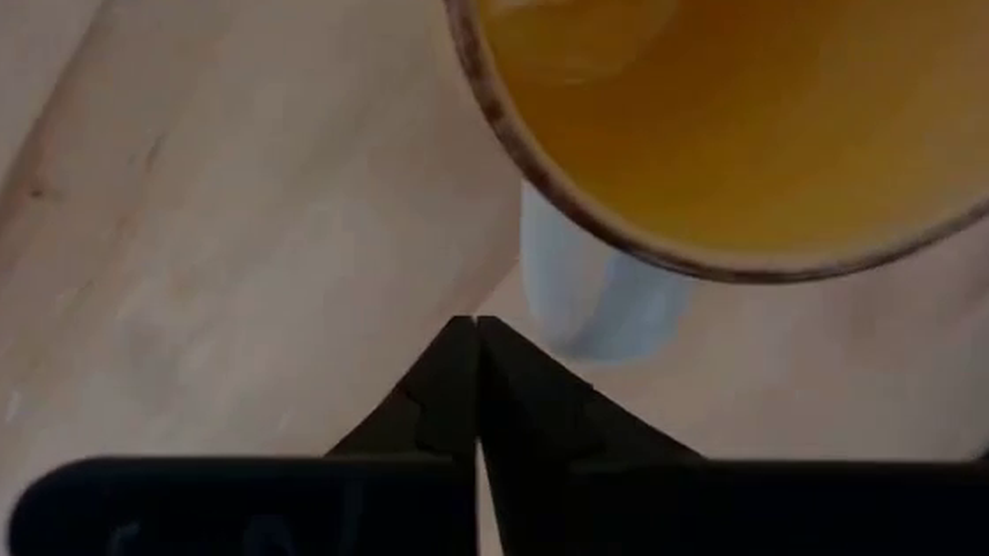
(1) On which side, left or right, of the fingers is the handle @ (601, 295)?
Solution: Right.
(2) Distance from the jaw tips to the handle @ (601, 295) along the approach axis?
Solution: 6.9 cm.
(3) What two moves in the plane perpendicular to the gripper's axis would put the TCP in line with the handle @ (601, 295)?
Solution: 4.5 cm to the right / 2.2 cm down.
